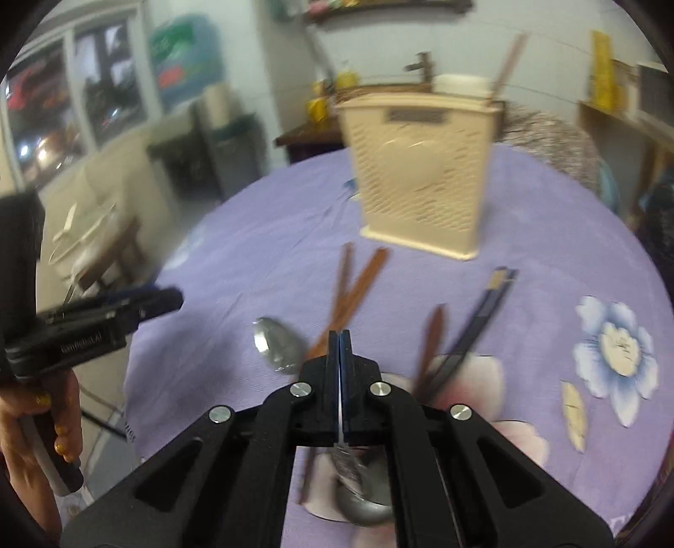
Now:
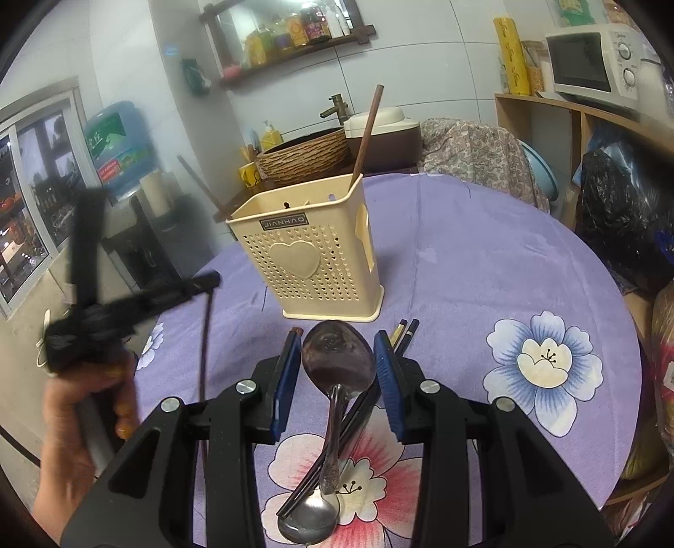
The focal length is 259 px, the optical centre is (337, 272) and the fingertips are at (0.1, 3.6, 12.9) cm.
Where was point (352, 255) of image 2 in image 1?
[478, 175]
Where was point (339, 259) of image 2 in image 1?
[461, 177]
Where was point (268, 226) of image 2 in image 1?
[396, 117]
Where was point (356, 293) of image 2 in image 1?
[465, 222]
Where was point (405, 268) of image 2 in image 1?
[500, 221]
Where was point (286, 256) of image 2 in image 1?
[399, 158]
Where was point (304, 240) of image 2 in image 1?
[430, 144]
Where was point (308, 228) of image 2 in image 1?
[441, 132]
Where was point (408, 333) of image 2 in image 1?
[508, 281]
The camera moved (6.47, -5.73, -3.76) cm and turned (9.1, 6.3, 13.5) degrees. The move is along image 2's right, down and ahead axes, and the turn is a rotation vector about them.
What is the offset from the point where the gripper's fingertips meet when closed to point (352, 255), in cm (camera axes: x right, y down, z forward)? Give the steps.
Same point in image 1: (478, 175)
Lens distortion: too large to triangulate
Depth by eye ≈ 24.3 cm
Right of the camera = (x - centre x) * depth / focal length = (352 - 337) * 24.3 / 259 = 1.4 cm
Down from the camera = (y - centre y) * depth / focal length = (255 - 272) * 24.3 / 259 = -1.6 cm
From the fingertips = (right, down, depth) - fingertips = (1.4, -1.6, 24.3) - (0.1, 3.6, 12.9) = (1.3, -5.2, 11.4) cm
Would the fingertips close on that exact spot? no
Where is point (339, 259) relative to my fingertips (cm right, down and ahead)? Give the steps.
Same point in image 1: (461, 177)
Lens distortion: too large to triangulate
Depth by eye ≈ 25.0 cm
Right of the camera = (x - centre x) * depth / focal length = (339 - 337) * 25.0 / 259 = 0.2 cm
Down from the camera = (y - centre y) * depth / focal length = (259 - 272) * 25.0 / 259 = -1.3 cm
From the fingertips = (right, down, depth) - fingertips = (0.2, -1.3, 25.0) - (0.1, 3.6, 12.9) = (0.1, -4.9, 12.1) cm
Would the fingertips close on that exact spot? no
